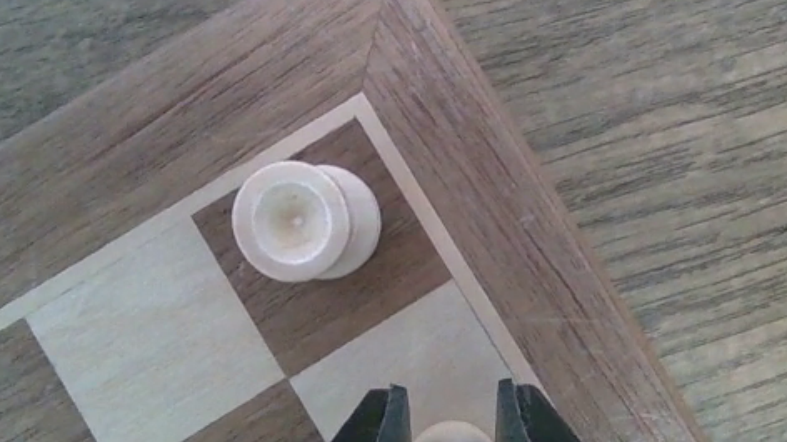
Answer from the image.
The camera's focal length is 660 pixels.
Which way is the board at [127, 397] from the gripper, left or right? left
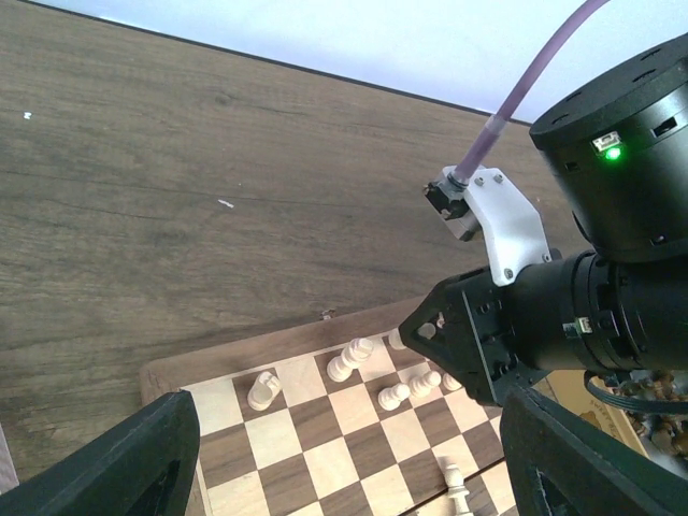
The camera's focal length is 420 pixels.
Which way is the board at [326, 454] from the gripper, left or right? left
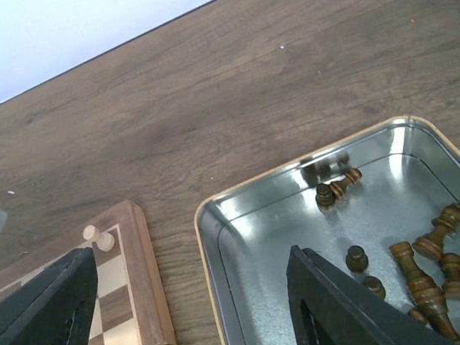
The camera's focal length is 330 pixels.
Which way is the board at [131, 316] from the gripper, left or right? left
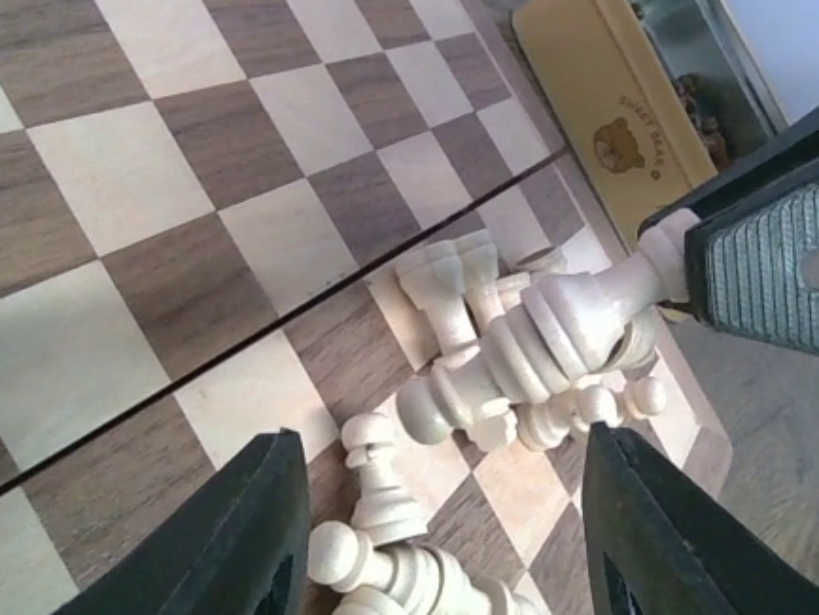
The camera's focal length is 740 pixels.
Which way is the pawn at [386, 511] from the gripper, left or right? left
